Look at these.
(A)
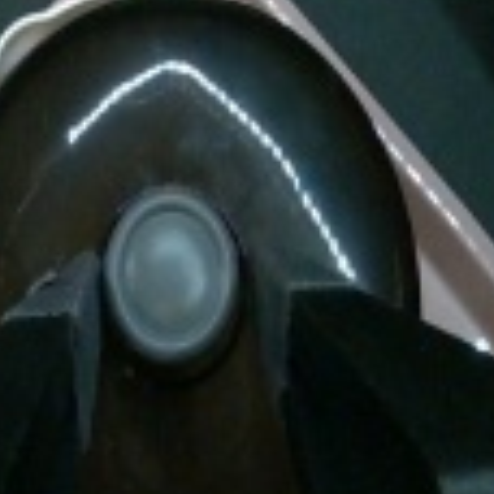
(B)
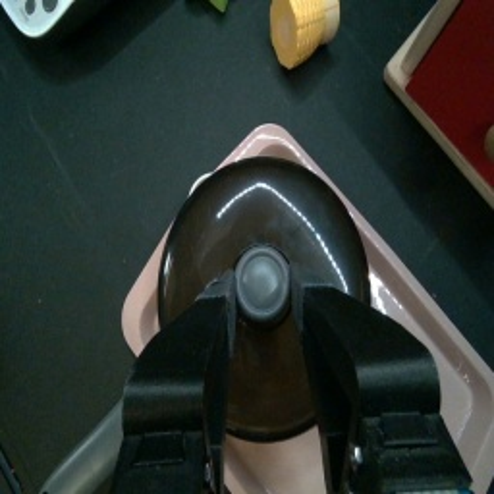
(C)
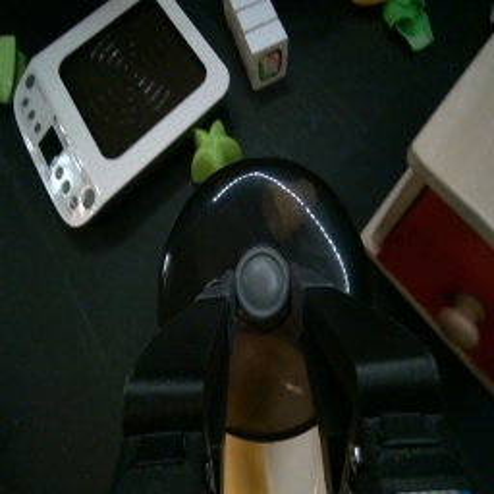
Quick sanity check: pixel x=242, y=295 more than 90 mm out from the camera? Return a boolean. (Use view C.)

true

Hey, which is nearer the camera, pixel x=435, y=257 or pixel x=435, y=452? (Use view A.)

Depth-wise, of pixel x=435, y=257 and pixel x=435, y=452, the nearer is pixel x=435, y=452.

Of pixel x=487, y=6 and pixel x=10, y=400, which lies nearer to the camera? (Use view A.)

Between pixel x=487, y=6 and pixel x=10, y=400, the one more in the foreground is pixel x=10, y=400.

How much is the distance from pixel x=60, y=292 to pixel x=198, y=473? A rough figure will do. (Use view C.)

The 3D distance between pixel x=60, y=292 and pixel x=198, y=473 comes to 256 mm.

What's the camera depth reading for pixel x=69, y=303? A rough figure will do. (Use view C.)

The camera is separated from pixel x=69, y=303 by 265 mm.

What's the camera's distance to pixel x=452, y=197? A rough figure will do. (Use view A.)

The camera is separated from pixel x=452, y=197 by 198 mm.

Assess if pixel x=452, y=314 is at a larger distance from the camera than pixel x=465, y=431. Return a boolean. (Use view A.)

true

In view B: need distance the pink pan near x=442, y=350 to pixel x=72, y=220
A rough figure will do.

The real-world distance between the pink pan near x=442, y=350 and pixel x=72, y=220 is approximately 263 mm.

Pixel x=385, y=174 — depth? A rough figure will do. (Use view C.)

From where the picture was taken, pixel x=385, y=174 is about 279 mm away.

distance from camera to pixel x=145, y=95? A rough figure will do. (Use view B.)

Pixel x=145, y=95 has a depth from the camera of 225 mm.

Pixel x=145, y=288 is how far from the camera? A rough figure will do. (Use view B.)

The camera sees pixel x=145, y=288 at a depth of 191 mm.

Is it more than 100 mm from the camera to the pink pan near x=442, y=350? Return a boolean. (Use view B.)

true

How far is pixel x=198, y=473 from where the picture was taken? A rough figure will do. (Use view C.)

As far as I can tell, pixel x=198, y=473 is 66 mm from the camera.

